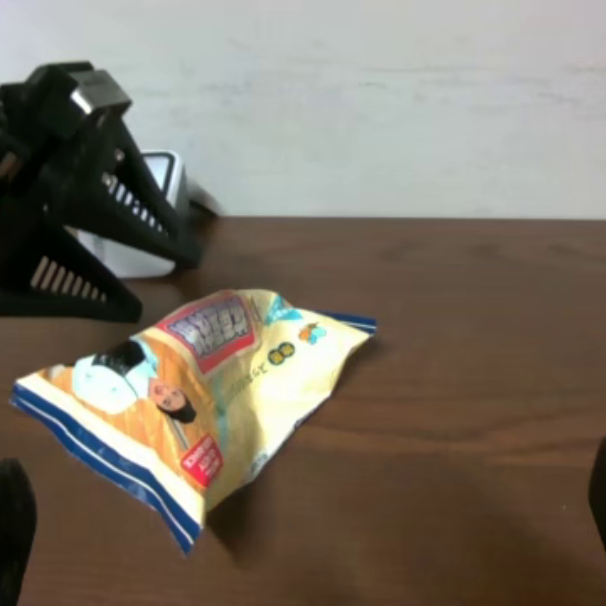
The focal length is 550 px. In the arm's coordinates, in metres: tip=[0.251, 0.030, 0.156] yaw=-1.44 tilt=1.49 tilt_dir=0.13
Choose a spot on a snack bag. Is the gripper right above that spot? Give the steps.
Snack bag: at (221, 403)
Going straight down, the gripper lands: below the image
Error right in the image ≈ -0.047 m
Error up in the image ≈ 0.159 m
Image right, in the arm's axes = (cos(yaw), sin(yaw)) = (cos(-1.44), sin(-1.44)) = (0.130, -0.991)
Image up, in the arm's axes = (-sin(yaw), cos(yaw)) = (0.991, 0.130)
Move = error right * image right + error up * image up = -0.047 * (0.130, -0.991) + 0.159 * (0.991, 0.130) = (0.151, 0.067) m
Goal = tip + move = (0.251, 0.030) + (0.151, 0.067) = (0.402, 0.097) m
Length of the move = sqrt(0.151^2 + 0.067^2) = 0.165 m
Lined up (within 0.02 m)? 0.165 >= 0.02, so no
